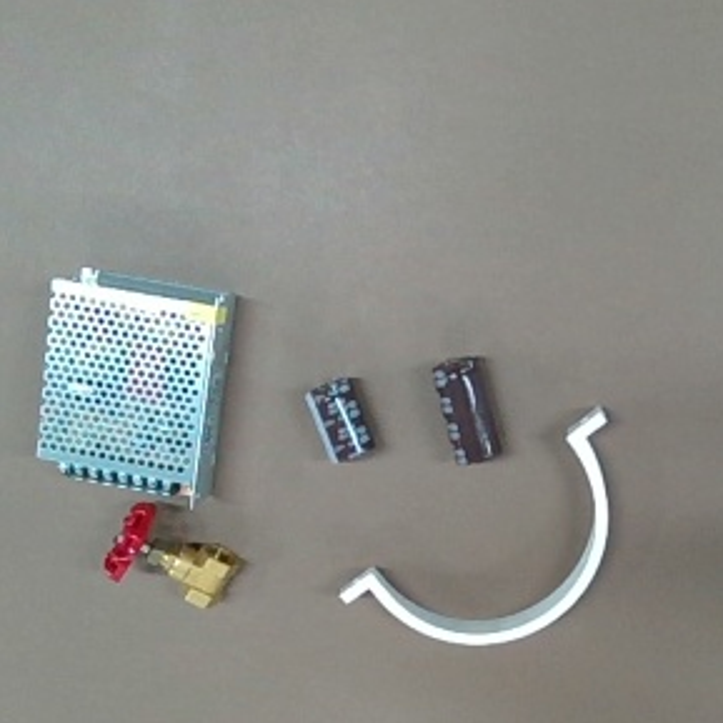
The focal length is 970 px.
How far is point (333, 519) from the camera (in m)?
0.620
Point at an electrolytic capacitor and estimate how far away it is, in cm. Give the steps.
Position in the image: (333, 401)
Endpoints: (328, 381), (354, 460)
Span in the image = sqrt((354 - 328)^2 + (460 - 381)^2) = 83 px
True span: about 5.0 cm
Depth = focal length * true span / span in the image = 970 * 5.0 / 83 = 58.4 cm
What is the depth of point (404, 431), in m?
0.608
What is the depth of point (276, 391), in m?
0.607
